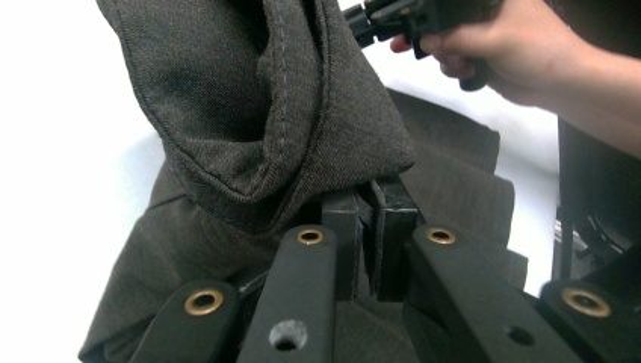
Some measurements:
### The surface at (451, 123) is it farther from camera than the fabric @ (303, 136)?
yes

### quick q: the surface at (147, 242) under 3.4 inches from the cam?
no

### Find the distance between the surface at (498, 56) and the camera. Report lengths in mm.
238 millimeters

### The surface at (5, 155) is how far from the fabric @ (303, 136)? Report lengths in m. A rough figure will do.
0.22 meters

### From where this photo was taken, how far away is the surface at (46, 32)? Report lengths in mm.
256 millimeters

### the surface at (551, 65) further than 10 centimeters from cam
yes

